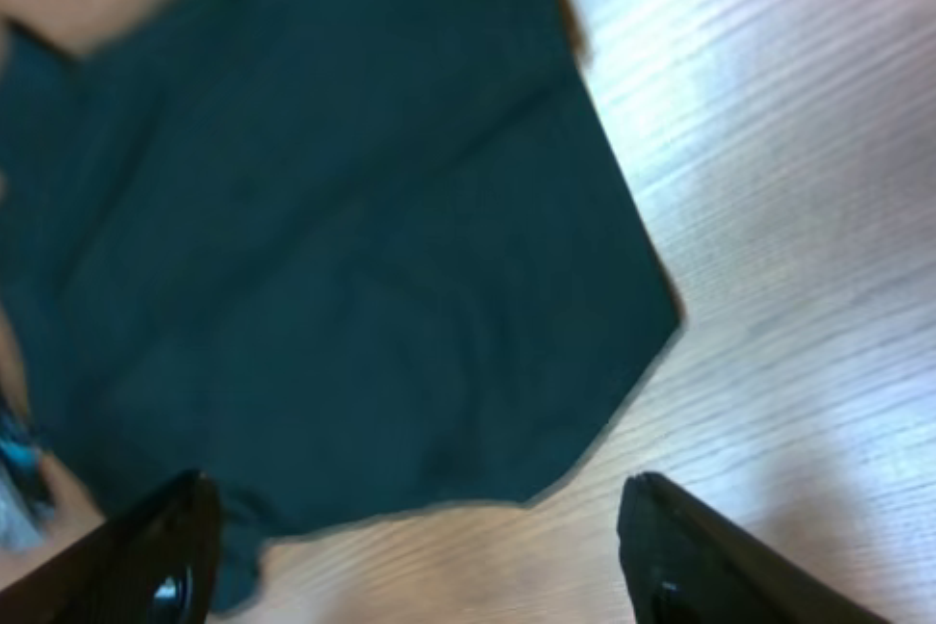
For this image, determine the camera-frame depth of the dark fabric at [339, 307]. ~43.0 cm
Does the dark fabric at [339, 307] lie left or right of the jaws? left
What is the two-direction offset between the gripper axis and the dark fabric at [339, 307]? left 5.6 cm, then down 12.8 cm
